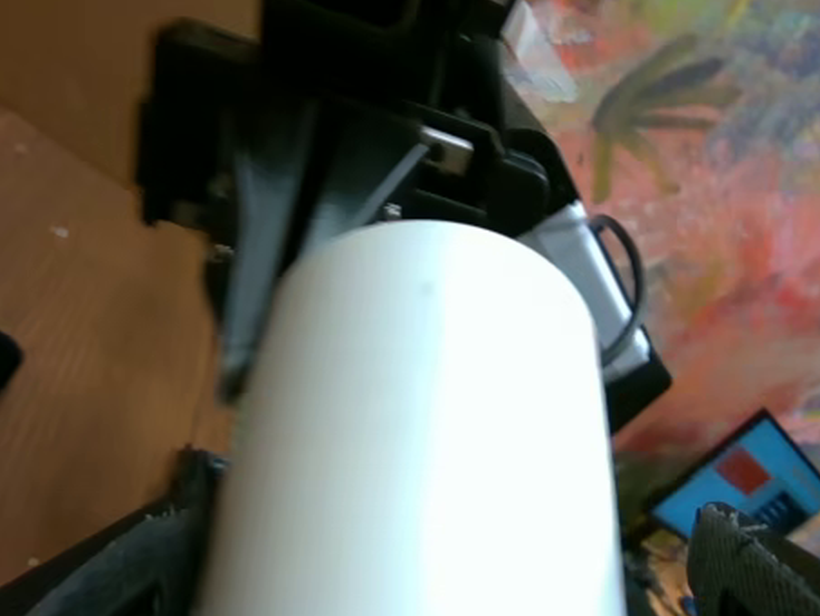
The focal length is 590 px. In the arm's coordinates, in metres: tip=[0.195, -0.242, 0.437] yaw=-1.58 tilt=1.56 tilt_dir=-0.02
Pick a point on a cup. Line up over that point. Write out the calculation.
Cup: at (429, 439)
Going straight down, the gripper lands: below the image
Offset right in the image ≈ -0.018 m
Offset up in the image ≈ -0.008 m, after correcting for the viewing angle (in raw pixels, the point is above the landing spot)
Image right, in the arm's axes = (cos(yaw), sin(yaw)) = (cos(-1.58), sin(-1.58)) = (-0.009, -1.000)
Image up, in the arm's axes = (-sin(yaw), cos(yaw)) = (1.000, -0.009)
Move = offset right × image right + offset up × image up = -0.018 × (-0.009, -1.000) + (-0.008) × (1.000, -0.009) = (-0.008, 0.018) m
New position = tip + move = (0.195, -0.242) + (-0.008, 0.018) = (0.187, -0.224) m
Distance to move = √((-0.008)² + 0.018²) = 0.01970 m
Lined up before moving (within 0.02 m)? 0.01970 < 0.02, so yes
